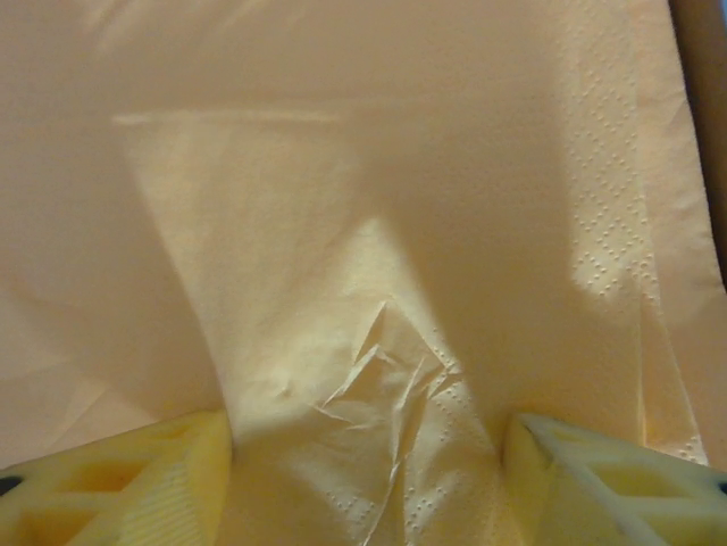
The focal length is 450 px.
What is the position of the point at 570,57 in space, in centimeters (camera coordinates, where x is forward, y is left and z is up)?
(8.3, -3.9, 4.0)

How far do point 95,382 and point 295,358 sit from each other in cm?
4.3

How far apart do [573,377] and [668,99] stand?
0.06 m

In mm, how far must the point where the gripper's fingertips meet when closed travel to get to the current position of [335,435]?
10

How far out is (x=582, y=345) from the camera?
3.24 inches

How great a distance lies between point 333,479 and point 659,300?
0.231 ft

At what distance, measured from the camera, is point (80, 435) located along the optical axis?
0.09 m

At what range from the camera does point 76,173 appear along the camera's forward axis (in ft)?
0.30

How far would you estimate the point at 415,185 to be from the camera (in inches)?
3.35

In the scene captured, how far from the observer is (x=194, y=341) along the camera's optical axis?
0.09m

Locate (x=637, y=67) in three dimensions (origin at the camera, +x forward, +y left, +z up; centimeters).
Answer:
(8.3, -5.2, 3.9)

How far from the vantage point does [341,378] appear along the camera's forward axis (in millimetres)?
87

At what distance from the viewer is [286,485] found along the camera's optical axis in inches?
3.50

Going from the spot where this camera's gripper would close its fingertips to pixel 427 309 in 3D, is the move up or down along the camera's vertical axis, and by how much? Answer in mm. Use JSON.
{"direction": "up", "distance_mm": 27}

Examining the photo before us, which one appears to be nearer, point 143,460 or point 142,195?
point 143,460

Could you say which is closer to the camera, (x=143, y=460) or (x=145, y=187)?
(x=143, y=460)

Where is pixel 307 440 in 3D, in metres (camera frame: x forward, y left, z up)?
(0.088, 0.011, -0.033)

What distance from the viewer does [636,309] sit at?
8.2 centimetres

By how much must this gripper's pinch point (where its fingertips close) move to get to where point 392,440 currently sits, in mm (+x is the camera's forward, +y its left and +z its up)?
(-8, -5, 1)

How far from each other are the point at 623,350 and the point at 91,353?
0.344ft

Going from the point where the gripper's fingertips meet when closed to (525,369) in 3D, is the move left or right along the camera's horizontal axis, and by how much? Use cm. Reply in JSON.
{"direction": "right", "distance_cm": 2.9}

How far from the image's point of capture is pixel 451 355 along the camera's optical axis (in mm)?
85

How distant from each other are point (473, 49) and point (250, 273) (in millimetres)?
61
